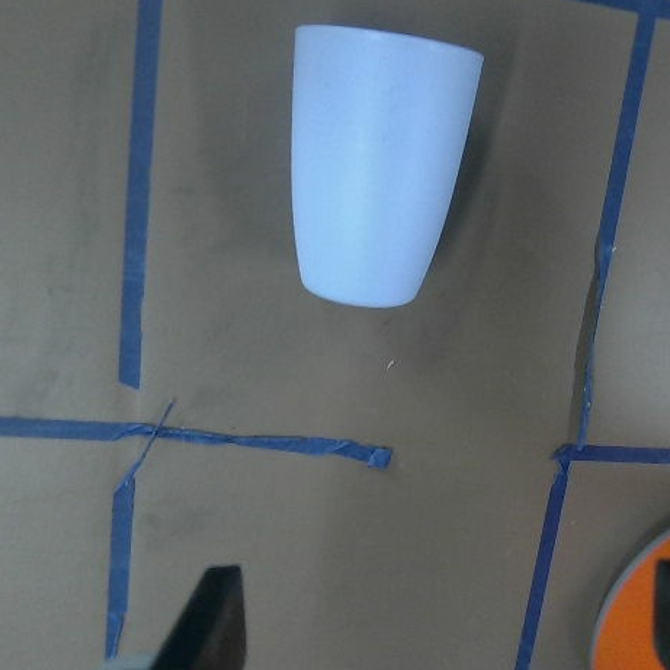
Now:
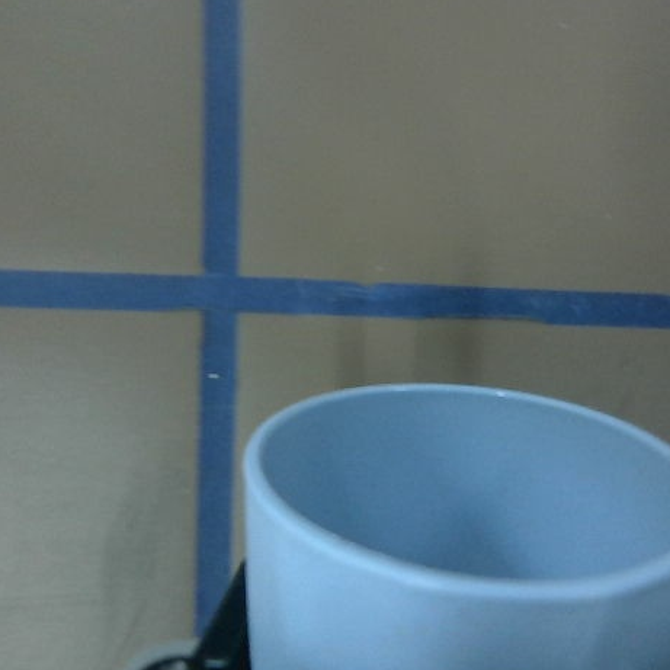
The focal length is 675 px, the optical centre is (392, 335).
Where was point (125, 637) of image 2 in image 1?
[87, 134]
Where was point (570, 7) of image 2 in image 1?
out of view
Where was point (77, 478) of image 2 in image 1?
[57, 23]
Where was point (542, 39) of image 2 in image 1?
out of view
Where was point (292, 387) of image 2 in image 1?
out of view
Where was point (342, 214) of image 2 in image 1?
out of view
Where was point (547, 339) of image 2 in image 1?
out of view
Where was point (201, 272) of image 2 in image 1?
out of view
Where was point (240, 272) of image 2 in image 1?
out of view
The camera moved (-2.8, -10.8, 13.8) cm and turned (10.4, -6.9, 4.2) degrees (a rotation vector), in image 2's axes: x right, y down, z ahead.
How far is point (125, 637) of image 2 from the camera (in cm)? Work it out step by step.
In image 1: (87, 134)
Lens distortion: small
Without the rotation = (87, 134) rotated by (-10.4, 6.9, -4.2) degrees = (180, 286)
Disparity in y = 286 - 637 = -351 px
Pixels from centre = 286 - 335 = -49 px
Depth = (focal length * move down - pixels from centre * move ahead) / disparity = (675 * (-10.8) - (-49) * 13.8) / (-351) = (-7290 - (-676.2)) / (-351) = -6613.8 / (-351) = 18.8 cm
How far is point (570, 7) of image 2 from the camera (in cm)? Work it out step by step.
In image 1: out of view, so can't triangulate
Depth ~ 19.3 cm
